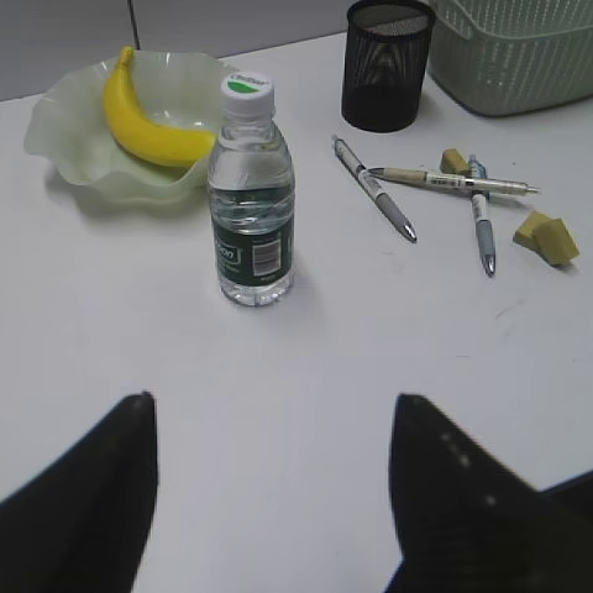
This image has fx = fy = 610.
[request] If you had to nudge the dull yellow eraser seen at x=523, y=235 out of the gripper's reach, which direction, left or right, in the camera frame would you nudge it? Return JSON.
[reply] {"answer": "right"}
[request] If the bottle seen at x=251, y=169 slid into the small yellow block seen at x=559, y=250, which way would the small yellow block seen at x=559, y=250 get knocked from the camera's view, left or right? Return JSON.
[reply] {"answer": "right"}
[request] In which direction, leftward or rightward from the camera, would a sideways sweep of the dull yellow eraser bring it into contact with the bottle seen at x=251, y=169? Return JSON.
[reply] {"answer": "leftward"}
